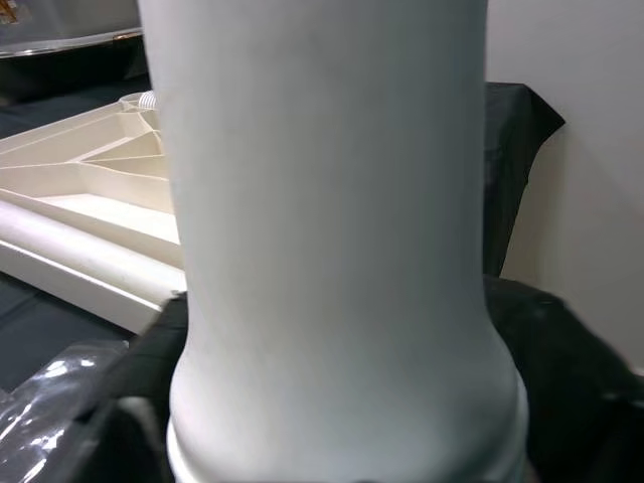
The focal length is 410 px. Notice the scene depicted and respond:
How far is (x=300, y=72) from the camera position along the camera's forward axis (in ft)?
0.173

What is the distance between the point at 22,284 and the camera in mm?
305

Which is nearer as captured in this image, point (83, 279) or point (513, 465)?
point (513, 465)

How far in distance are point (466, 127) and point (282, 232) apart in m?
0.030

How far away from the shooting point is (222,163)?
0.191ft

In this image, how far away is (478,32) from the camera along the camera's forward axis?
2.37 inches

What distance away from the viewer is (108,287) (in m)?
0.232

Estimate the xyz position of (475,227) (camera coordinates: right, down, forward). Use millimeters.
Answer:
(24, -2, 64)

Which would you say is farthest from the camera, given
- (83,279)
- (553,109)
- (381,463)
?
(553,109)

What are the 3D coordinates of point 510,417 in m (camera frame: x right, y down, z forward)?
(0.029, 0.028, 0.064)

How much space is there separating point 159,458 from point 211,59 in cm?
5.9

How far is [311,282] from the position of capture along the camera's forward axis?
0.058m

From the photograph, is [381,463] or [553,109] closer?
[381,463]

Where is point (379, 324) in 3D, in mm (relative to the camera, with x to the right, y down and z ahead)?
(8, 12, 59)

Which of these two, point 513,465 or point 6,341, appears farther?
point 6,341

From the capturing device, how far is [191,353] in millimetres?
68

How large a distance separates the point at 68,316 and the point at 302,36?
11.30 inches

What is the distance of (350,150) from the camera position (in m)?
0.055

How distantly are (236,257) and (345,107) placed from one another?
0.026 meters

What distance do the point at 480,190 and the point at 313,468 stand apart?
0.155 feet

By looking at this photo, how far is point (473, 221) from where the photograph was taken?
63 millimetres

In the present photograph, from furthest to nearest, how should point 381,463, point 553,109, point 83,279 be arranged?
1. point 553,109
2. point 83,279
3. point 381,463
